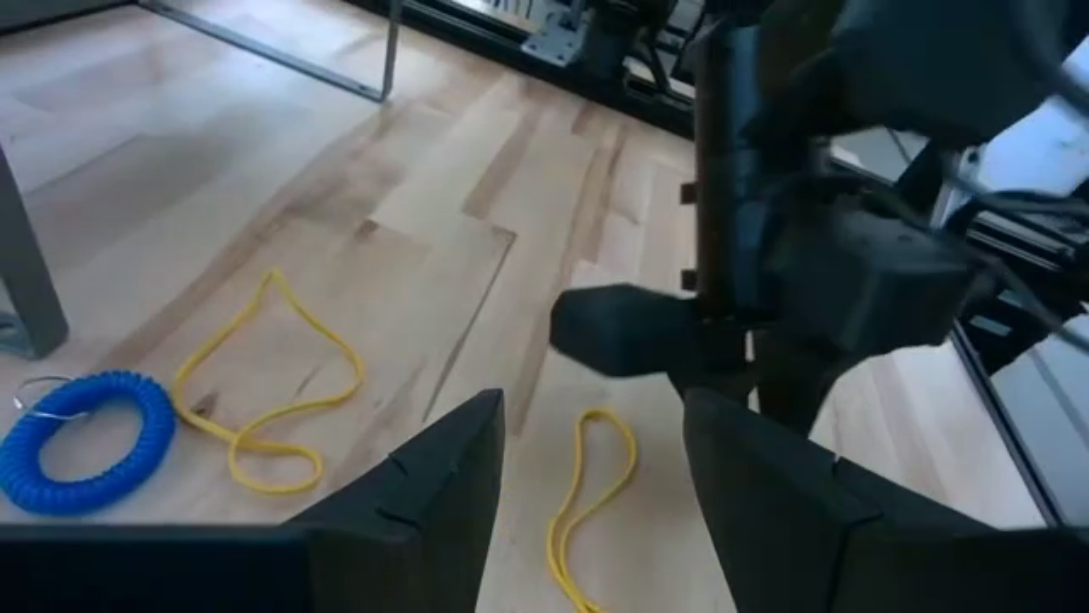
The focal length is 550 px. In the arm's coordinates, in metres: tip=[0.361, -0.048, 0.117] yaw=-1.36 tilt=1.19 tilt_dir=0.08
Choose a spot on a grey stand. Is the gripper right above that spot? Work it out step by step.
Grey stand: at (31, 326)
Spot straight below the gripper: below the image
Offset right in the image ≈ -0.179 m
Offset up in the image ≈ 0.079 m
Image right, in the arm's axes = (cos(yaw), sin(yaw)) = (cos(-1.36), sin(-1.36)) = (0.209, -0.978)
Image up, in the arm's axes = (-sin(yaw), cos(yaw)) = (0.978, 0.209)
Move = offset right × image right + offset up × image up = -0.179 × (0.209, -0.978) + 0.079 × (0.978, 0.209) = (0.040, 0.192) m
Goal = tip + move = (0.361, -0.048) + (0.040, 0.192) = (0.401, 0.144) m
Length of the move = √(0.040² + 0.192²) = 0.196 m
Lined up (within 0.02 m)? 0.196 ≥ 0.02, so no
